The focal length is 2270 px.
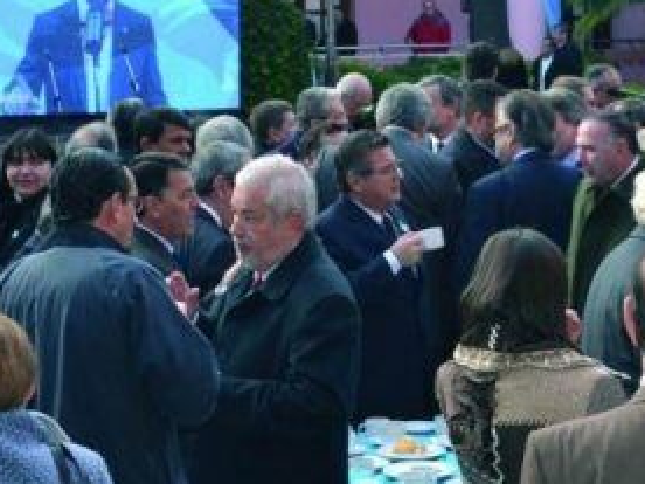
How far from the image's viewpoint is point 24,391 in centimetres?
467

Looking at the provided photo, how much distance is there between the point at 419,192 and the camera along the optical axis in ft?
30.5

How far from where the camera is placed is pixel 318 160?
31.9 ft

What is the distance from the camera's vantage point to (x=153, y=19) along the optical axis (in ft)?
74.6

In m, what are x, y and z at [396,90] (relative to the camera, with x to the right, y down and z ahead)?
(0.32, -0.66, 9.85)

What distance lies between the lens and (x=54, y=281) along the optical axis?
18.7 ft

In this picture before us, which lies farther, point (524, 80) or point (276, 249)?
point (524, 80)

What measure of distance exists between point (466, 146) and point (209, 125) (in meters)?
1.44

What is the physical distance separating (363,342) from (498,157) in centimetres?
269

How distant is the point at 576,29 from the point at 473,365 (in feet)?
70.1

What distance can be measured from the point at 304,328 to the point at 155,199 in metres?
1.45

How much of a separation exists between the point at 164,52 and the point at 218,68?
2.02ft

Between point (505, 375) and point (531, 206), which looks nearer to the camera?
point (505, 375)

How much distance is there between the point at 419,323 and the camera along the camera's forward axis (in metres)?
7.61

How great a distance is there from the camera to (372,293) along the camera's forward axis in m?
7.42

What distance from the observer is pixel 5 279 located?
19.4 feet

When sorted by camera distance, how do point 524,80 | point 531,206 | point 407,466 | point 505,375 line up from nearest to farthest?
point 505,375 → point 407,466 → point 531,206 → point 524,80

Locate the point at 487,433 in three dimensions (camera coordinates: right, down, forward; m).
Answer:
(0.37, 0.43, 5.13)

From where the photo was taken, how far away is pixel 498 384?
16.8 ft

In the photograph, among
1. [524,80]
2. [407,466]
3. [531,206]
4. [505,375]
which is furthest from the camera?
[524,80]

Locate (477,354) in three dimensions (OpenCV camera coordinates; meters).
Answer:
(0.36, 0.26, 5.20)

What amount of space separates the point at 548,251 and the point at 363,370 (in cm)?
239

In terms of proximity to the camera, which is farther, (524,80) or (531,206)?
(524,80)
